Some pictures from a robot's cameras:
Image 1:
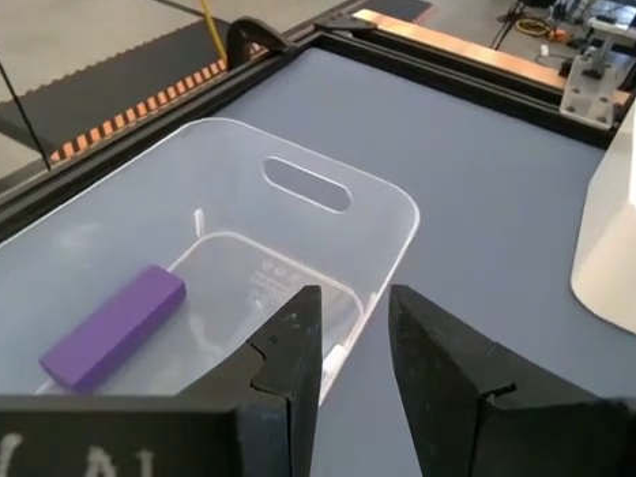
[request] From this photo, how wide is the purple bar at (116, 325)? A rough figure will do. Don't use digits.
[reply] One inch
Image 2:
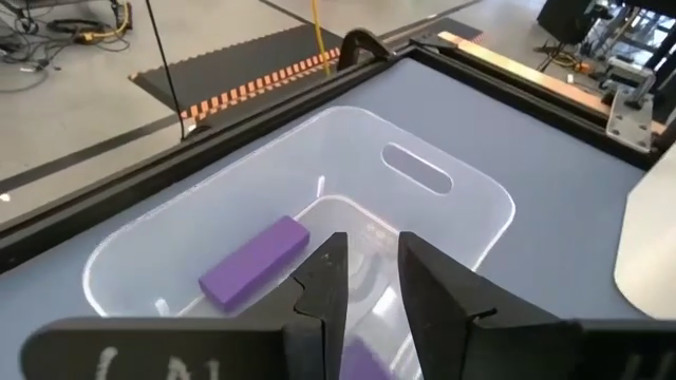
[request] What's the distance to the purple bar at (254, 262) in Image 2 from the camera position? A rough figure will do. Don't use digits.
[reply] Eight inches
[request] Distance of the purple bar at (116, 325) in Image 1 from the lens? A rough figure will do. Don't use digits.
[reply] Nine inches
